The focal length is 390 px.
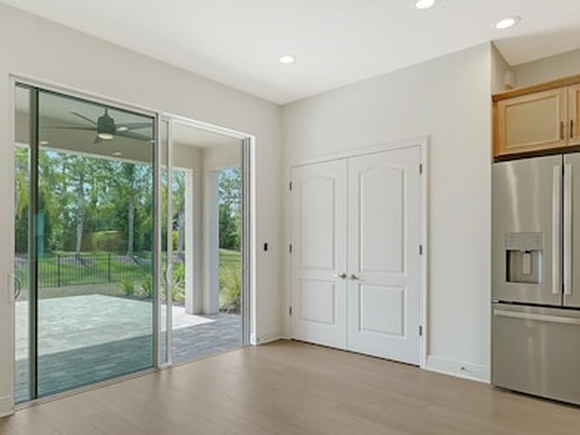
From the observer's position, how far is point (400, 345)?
13.1ft

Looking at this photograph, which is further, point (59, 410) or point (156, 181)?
point (156, 181)

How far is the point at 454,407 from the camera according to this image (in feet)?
9.65

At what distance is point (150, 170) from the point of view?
364 cm

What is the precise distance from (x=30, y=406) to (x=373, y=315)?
3.18 metres

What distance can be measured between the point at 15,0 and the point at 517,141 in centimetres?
399

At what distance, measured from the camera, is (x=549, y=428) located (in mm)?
2656

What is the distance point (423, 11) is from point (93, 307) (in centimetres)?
350

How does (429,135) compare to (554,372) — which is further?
(429,135)

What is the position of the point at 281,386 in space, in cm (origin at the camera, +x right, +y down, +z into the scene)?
(-8, 143, 327)

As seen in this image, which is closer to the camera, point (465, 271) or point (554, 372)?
point (554, 372)

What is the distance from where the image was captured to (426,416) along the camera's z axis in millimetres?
2776

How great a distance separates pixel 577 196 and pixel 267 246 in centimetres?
299

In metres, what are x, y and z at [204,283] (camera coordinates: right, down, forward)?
(-1.30, 0.99, 5.80)

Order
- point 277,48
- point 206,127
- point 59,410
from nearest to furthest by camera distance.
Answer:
1. point 59,410
2. point 277,48
3. point 206,127

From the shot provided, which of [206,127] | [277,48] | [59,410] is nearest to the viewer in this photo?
[59,410]

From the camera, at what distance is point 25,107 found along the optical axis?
2.88m

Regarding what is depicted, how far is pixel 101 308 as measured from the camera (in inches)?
129

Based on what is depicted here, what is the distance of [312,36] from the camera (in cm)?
335

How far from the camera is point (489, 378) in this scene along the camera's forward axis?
345 centimetres

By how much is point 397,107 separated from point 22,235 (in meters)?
3.56

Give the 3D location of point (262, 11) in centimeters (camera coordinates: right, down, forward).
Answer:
(-22, -152, 294)

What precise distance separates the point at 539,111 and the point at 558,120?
16cm
